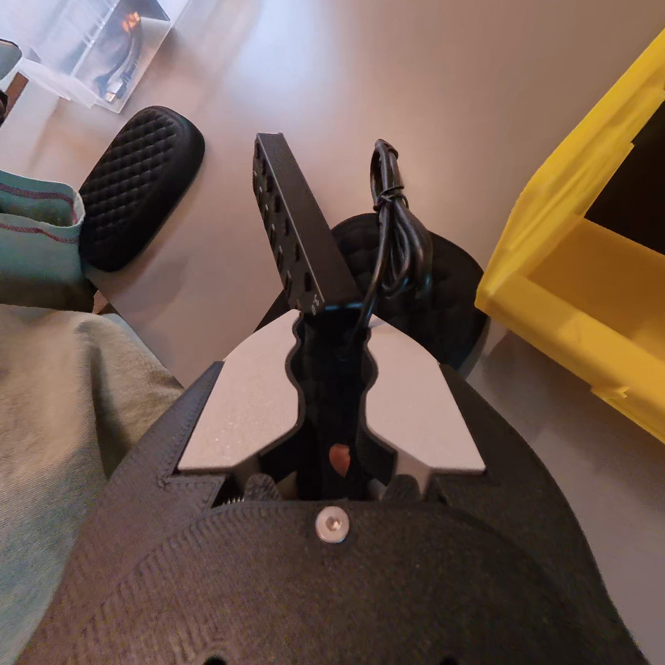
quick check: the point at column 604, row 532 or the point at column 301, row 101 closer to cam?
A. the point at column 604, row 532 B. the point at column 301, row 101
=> A. the point at column 604, row 532
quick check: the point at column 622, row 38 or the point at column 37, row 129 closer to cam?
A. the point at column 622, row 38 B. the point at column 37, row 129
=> A. the point at column 622, row 38
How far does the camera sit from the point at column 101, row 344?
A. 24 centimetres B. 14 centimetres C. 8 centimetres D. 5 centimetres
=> A. 24 centimetres
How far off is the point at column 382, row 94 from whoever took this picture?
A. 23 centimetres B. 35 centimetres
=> A. 23 centimetres
